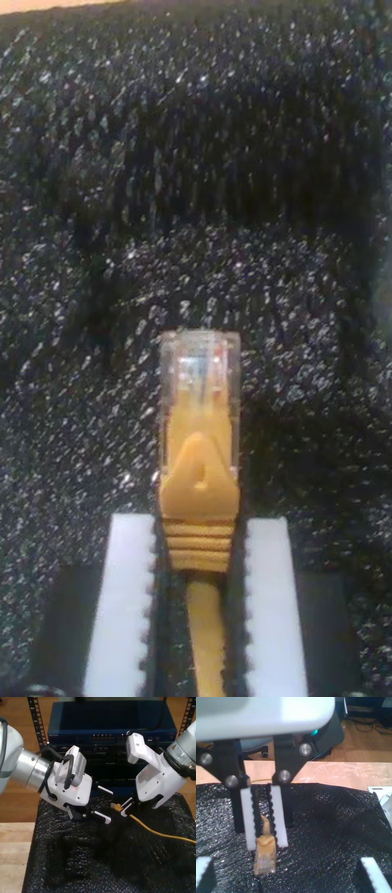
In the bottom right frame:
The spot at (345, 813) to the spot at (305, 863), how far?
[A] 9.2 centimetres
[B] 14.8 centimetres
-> [B]
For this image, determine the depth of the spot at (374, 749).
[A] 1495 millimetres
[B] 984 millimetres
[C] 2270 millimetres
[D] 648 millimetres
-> [C]
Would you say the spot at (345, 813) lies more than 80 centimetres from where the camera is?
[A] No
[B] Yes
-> [A]
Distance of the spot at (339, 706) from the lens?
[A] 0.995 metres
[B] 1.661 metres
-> [B]
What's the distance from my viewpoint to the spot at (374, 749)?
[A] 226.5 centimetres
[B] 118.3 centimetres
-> [A]
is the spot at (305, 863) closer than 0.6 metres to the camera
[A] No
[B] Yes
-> [B]
